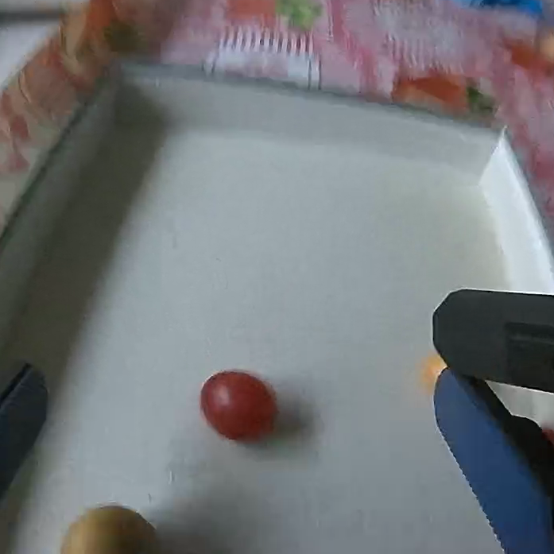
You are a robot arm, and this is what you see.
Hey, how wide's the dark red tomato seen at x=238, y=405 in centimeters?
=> 2.3 cm.
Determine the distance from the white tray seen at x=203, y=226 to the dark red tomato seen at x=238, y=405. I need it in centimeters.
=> 8.9 cm.
